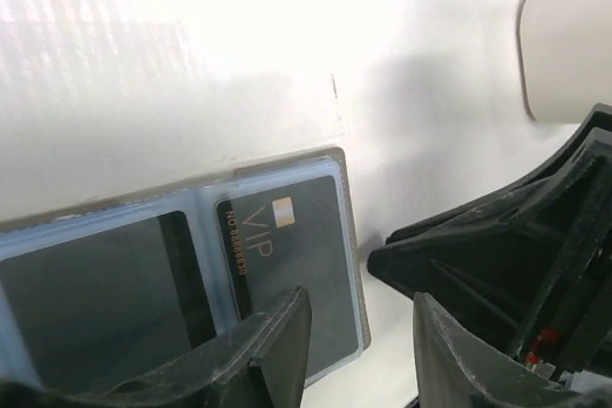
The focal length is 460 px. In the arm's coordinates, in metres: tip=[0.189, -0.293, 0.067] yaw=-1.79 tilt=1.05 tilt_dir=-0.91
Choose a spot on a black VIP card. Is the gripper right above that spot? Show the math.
Black VIP card: pixel (283, 237)
Where the gripper would land: (273, 274)
Gap right in the image ≈ 0.005 m
Gap up in the image ≈ 0.014 m
Image right, in the arm's axes = (cos(yaw), sin(yaw)) = (cos(-1.79), sin(-1.79)) = (-0.217, -0.976)
Image up, in the arm's axes = (-sin(yaw), cos(yaw)) = (0.976, -0.217)
Move = gap right * image right + gap up * image up = 0.005 * (-0.217, -0.976) + 0.014 * (0.976, -0.217) = (0.013, -0.008) m
Goal = tip + move = (0.189, -0.293) + (0.013, -0.008) = (0.202, -0.301) m
Distance to move = sqrt(0.013^2 + (-0.008)^2) = 0.015 m
Lined up (within 0.02 m)? 0.015 < 0.02, so yes
